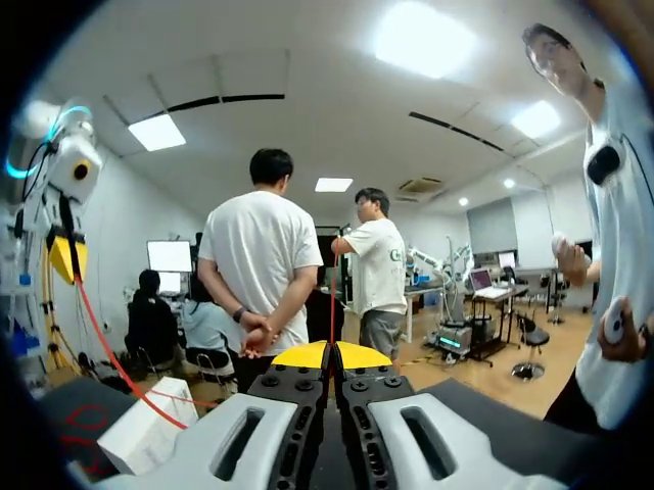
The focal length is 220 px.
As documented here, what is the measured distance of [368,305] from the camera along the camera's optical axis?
1.19 metres

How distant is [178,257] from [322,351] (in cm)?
255.6

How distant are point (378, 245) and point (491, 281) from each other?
1.69 metres

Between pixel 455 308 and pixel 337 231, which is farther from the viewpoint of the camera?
pixel 337 231

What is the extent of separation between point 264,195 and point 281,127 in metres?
1.64

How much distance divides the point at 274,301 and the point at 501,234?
5.41 meters

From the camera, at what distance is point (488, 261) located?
4531 millimetres

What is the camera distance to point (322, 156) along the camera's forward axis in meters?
2.72

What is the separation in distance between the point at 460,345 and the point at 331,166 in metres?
2.92

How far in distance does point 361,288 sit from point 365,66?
1.67m

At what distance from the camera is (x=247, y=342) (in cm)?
65.4

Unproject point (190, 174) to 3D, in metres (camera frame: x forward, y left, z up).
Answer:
(2.685, 2.223, 1.182)

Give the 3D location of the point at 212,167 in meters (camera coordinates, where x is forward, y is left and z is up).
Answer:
(2.649, 1.776, 1.202)

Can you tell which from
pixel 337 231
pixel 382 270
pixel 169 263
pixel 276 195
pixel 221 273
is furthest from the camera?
pixel 337 231

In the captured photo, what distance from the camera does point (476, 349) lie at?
6.064 ft

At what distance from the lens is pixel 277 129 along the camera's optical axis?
2040 mm

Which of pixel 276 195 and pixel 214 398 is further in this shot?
pixel 214 398

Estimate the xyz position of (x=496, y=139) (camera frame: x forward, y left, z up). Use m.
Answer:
(1.934, -2.141, 1.446)

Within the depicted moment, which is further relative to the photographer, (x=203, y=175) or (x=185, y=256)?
(x=203, y=175)

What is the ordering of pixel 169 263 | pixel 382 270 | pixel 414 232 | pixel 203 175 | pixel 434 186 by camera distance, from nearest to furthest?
pixel 382 270 < pixel 169 263 < pixel 203 175 < pixel 434 186 < pixel 414 232

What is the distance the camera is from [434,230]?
194.48 inches

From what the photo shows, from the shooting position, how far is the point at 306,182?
352.1cm

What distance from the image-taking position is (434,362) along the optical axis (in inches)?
76.67
